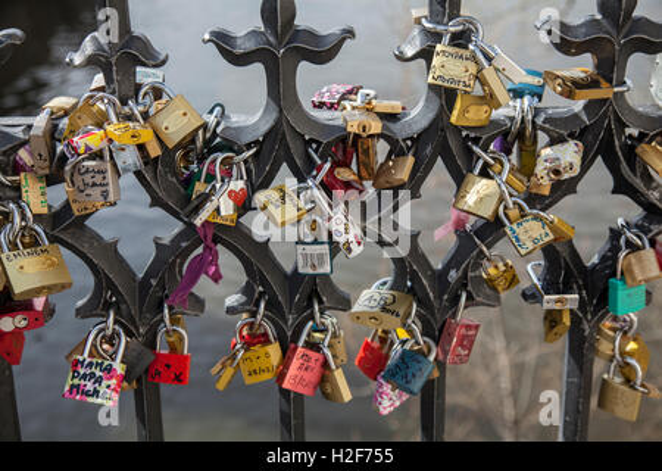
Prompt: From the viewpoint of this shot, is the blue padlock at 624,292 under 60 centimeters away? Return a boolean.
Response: false

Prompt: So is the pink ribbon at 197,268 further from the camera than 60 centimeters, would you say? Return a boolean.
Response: true

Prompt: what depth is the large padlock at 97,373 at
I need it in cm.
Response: 91.7 centimeters

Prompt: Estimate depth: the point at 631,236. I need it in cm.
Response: 95.4 centimeters

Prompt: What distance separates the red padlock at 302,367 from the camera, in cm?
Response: 95.0 centimeters

